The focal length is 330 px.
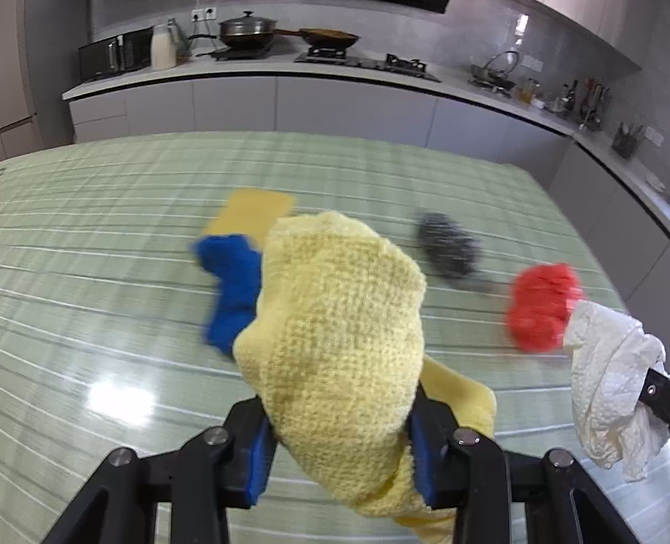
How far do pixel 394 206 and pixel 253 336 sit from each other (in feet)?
1.008

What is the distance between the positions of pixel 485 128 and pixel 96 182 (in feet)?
5.484

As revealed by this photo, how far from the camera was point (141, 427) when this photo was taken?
0.539ft

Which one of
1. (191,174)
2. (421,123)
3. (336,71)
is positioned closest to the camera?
(191,174)

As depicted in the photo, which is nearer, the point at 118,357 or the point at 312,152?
the point at 118,357

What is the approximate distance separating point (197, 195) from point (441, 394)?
1.103 feet

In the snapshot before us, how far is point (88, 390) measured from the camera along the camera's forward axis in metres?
0.172

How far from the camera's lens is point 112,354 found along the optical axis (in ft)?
0.644

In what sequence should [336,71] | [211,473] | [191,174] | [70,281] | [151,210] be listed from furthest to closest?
[336,71]
[191,174]
[151,210]
[70,281]
[211,473]

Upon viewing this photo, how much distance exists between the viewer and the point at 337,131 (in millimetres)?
1501

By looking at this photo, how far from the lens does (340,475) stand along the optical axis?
79mm

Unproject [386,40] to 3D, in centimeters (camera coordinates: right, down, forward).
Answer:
(30.4, -139.8, 159.6)

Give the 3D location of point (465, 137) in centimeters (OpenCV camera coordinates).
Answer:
(67.2, -70.4, 150.2)

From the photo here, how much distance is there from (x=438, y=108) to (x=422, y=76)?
0.194 meters

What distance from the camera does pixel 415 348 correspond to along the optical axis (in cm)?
9.3

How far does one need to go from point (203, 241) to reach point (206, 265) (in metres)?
0.018

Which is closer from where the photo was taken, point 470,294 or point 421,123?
point 470,294

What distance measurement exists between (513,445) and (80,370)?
31.8 centimetres

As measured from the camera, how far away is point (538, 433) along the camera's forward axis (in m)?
0.185

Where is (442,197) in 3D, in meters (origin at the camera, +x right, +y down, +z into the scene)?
(0.137, -0.097, 0.398)

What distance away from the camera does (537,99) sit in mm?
1579

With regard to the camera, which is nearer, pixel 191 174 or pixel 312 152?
pixel 191 174

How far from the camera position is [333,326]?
0.085 meters
